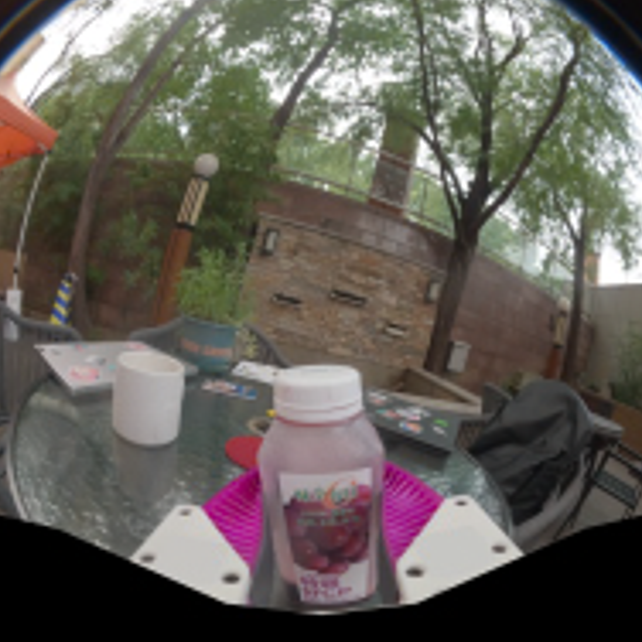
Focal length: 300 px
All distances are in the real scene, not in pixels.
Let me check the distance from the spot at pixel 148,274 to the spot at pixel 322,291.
6.3 ft
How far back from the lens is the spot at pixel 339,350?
11.7 ft
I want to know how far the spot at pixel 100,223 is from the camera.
8.2 ft
